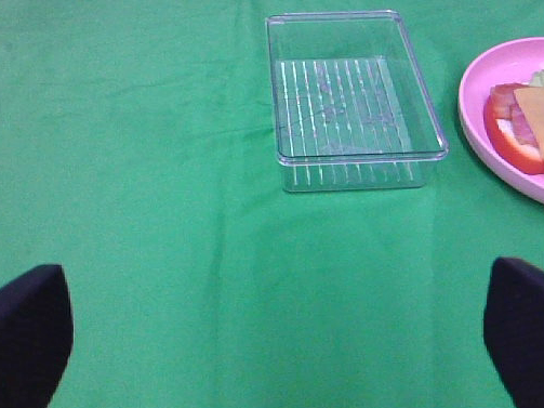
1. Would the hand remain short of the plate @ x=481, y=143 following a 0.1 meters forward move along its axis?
yep
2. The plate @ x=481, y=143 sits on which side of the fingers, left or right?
right
